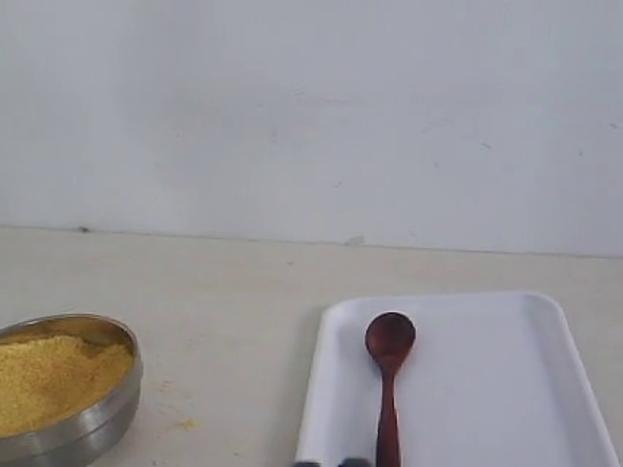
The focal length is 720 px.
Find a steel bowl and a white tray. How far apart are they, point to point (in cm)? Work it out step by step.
Steel bowl: at (41, 456), depth ≈ 43.4 cm
White tray: at (505, 444), depth ≈ 46.9 cm
Difference in the image plane ≈ 28.7 cm
Depth difference = 46.9 - 43.4 = 3.5 cm
Distance = √(difference in the image plane² + depth difference²) = √(28.7² + 3.5²) = 28.9 cm
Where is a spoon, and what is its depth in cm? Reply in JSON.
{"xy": [391, 332], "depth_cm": 56.7}
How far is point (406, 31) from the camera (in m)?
0.60
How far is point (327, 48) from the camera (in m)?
0.63
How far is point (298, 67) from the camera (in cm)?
64.5
